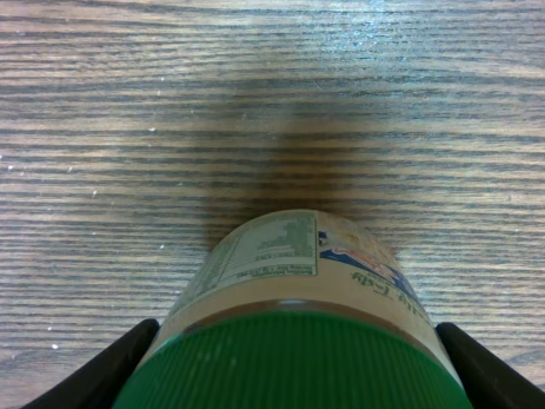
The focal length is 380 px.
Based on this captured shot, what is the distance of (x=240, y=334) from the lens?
64 mm

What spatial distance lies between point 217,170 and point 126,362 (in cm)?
6.0

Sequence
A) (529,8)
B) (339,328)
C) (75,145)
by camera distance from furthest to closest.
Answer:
(75,145)
(529,8)
(339,328)

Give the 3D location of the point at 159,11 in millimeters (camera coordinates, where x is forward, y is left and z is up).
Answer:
(110, 32, 54)

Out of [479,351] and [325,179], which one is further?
[325,179]

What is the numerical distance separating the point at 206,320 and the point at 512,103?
0.102 m

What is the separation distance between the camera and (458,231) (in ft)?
0.380

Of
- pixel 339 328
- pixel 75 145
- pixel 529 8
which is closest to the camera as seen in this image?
pixel 339 328

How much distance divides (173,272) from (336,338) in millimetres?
79

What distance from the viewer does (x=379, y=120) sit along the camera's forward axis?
11.0cm

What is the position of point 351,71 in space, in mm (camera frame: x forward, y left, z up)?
(108, -23, 38)

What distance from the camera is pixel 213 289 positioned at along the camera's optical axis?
8.0 cm

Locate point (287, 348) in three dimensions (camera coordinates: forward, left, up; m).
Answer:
(0.061, -0.003, -0.023)

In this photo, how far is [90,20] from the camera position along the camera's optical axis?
0.113m

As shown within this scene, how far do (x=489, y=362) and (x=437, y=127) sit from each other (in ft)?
0.220

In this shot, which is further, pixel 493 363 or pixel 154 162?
pixel 154 162

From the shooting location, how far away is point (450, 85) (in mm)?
106

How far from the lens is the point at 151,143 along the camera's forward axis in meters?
0.119

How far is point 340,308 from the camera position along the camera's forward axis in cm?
6.8

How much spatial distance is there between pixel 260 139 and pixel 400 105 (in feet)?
0.140

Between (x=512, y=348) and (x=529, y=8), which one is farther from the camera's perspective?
(x=512, y=348)

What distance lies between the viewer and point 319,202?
11.8 centimetres
